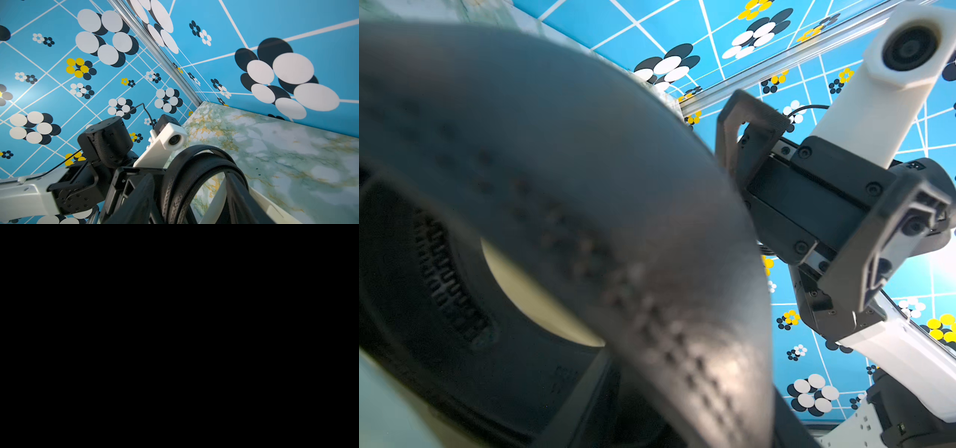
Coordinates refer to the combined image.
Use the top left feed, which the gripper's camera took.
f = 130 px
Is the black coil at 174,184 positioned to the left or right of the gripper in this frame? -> Left
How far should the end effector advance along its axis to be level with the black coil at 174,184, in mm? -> 18 millimeters
